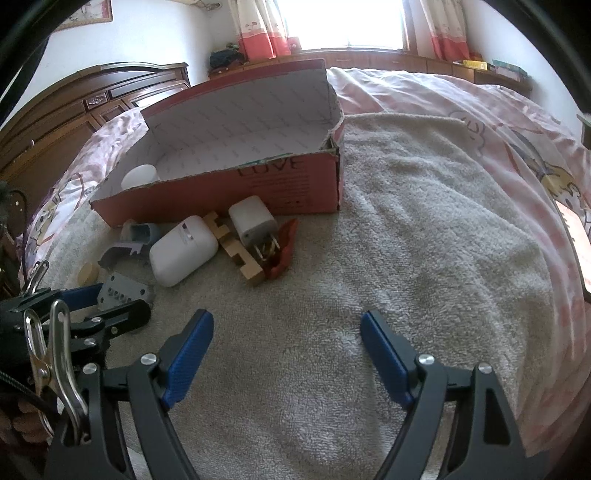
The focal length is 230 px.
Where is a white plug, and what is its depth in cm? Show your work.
Location: (253, 220)
Edge pixels: (236, 229), (269, 212)
Span in pixels = √((269 - 236)² + (229 - 212)²) = 37 px
True span ≈ 2.4 cm
Distance from the camera = focal length · true span / span in pixels = 230 · 2.4 / 37 = 14.9 cm
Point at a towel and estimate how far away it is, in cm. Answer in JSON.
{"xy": [425, 242], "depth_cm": 12.7}
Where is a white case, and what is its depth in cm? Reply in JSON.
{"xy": [189, 244], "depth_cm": 14.7}
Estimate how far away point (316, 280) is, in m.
0.134
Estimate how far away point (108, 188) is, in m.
0.216
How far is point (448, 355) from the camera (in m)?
0.085
